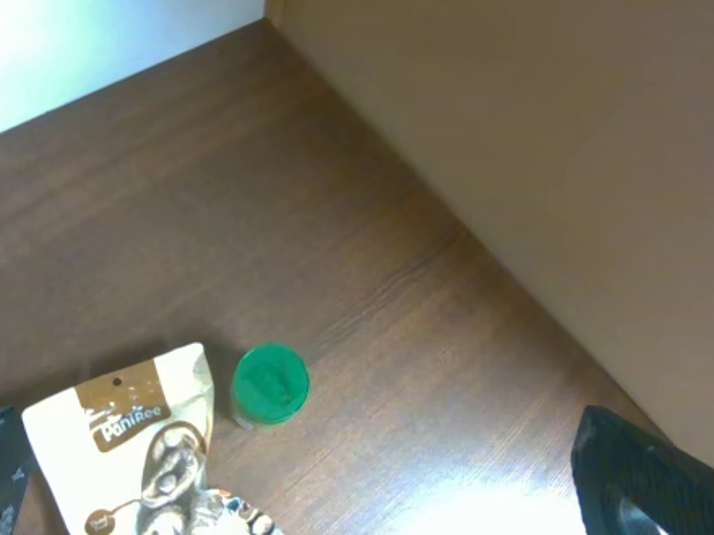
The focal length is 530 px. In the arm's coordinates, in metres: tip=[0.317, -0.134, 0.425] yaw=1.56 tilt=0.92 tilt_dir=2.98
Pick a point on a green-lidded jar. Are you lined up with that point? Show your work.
Green-lidded jar: pixel (271, 375)
Where the gripper would land if it went straight down: (215, 493)
Error right in the picture ≈ 0.038 m
Error up in the picture ≈ 0.091 m
Picture right, in the arm's axes = (cos(yaw), sin(yaw)) = (cos(1.56), sin(1.56)) = (0.011, 1.000)
Picture up, in the arm's axes = (-sin(yaw), cos(yaw)) = (-1.000, 0.011)
Move = error right * picture right + error up * picture up = 0.038 * (0.011, 1.000) + 0.091 * (-1.000, 0.011) = (-0.091, 0.039) m
New position = tip + move = (0.317, -0.134) + (-0.091, 0.039) = (0.226, -0.095) m
Distance to move = sqrt((-0.091)^2 + 0.039^2) = 0.099 m
Lined up (within 0.02 m)? 0.099 >= 0.02, so no
